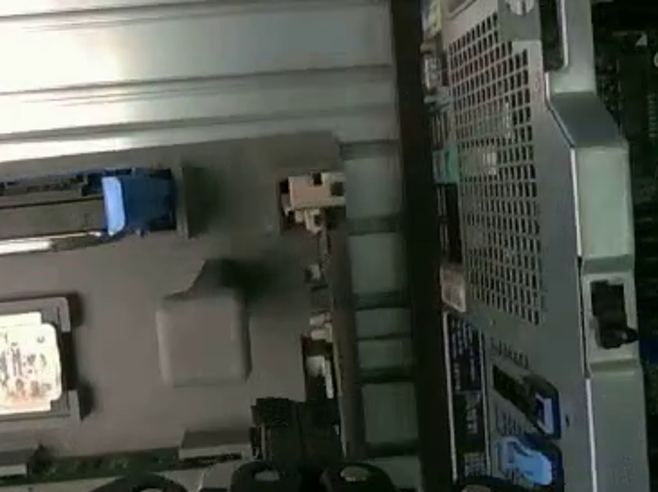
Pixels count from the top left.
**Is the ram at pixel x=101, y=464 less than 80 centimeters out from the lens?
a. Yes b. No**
a.

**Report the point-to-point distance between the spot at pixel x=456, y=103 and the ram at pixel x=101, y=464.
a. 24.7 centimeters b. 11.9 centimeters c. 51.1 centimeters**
a.

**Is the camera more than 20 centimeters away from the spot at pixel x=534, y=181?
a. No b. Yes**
b.

